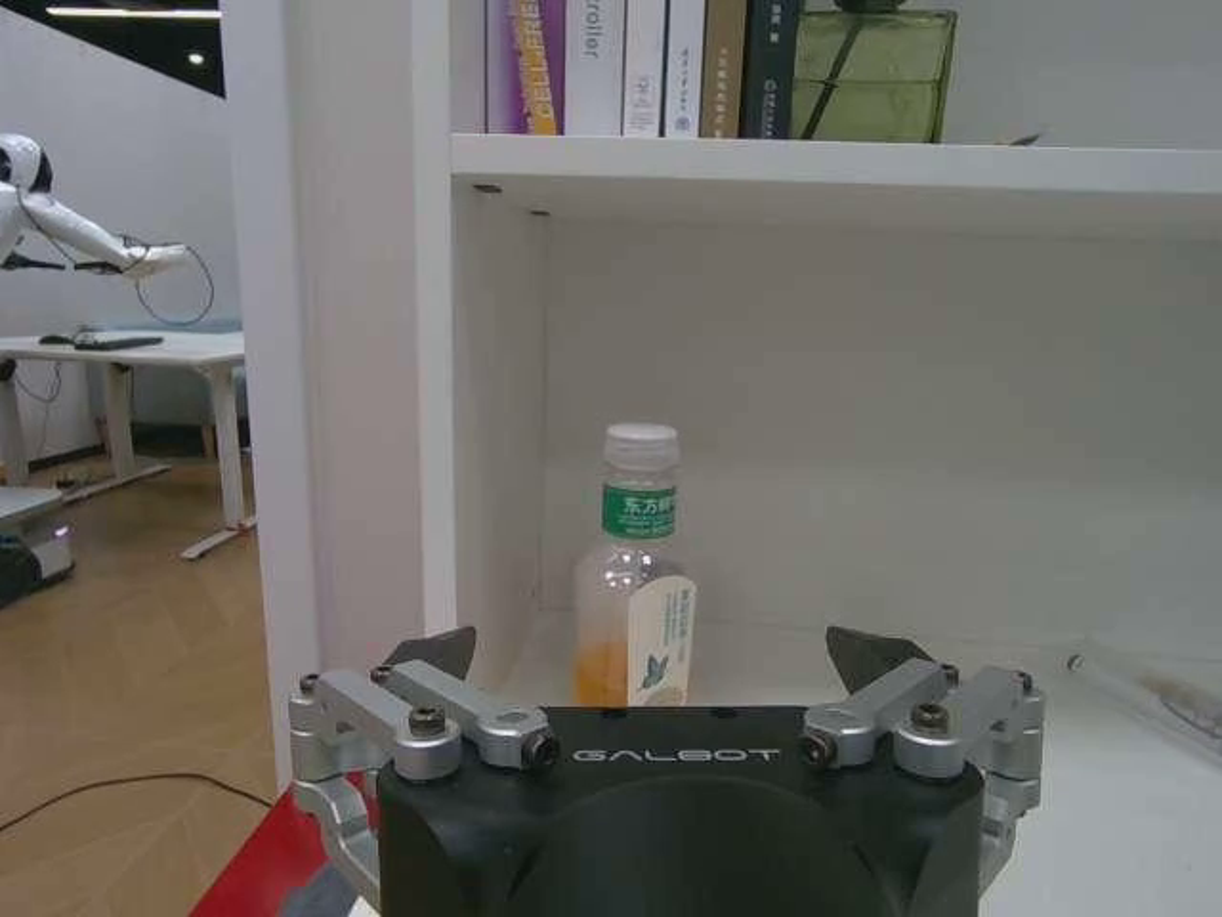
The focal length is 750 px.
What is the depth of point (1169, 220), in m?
0.41
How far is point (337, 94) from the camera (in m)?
0.59
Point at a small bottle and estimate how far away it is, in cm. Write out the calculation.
Position in the image: (634, 593)
Edges: (577, 565), (680, 565)
Span in pixels = 680 - 577 = 103 px
Actual span ≈ 5.8 cm
Distance = focal length · actual span / span in pixels = 750 · 5.8 / 103 = 42.2 cm
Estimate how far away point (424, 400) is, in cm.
37.7
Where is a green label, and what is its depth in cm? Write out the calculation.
Position in the image: (634, 514)
Edges: (604, 511), (673, 511)
Span in pixels = 673 - 604 = 69 px
Actual span ≈ 3.7 cm
Distance = focal length · actual span / span in pixels = 750 · 3.7 / 69 = 40.2 cm
